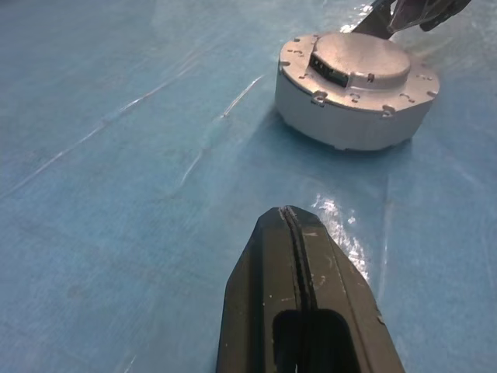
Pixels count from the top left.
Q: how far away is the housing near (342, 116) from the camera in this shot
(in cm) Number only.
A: 16.3
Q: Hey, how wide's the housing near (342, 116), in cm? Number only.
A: 8.9
